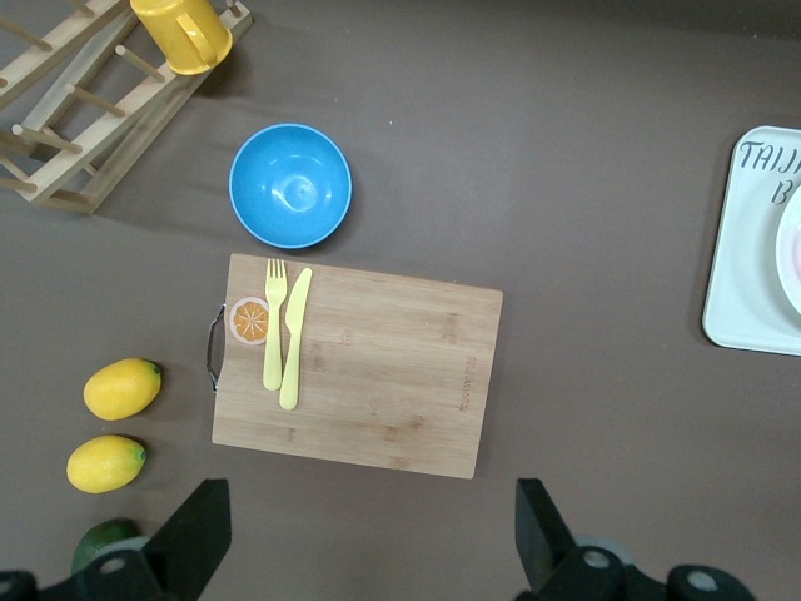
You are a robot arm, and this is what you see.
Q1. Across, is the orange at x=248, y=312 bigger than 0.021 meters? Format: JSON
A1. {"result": true}

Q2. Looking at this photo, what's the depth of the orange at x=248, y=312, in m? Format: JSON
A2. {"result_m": 0.584}

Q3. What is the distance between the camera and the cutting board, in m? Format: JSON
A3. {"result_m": 0.591}

